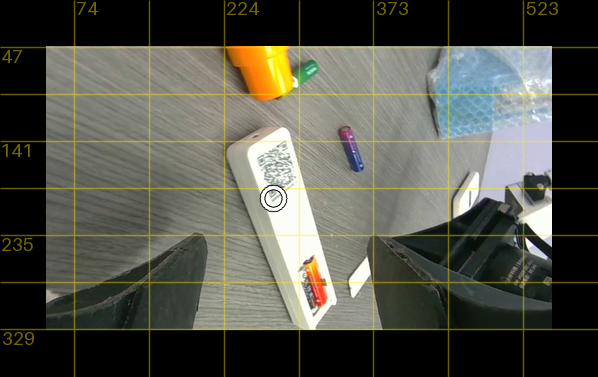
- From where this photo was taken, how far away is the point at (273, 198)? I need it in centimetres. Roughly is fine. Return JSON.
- {"estimate_cm": 18}
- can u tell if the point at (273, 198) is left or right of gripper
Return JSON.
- {"estimate": "left"}
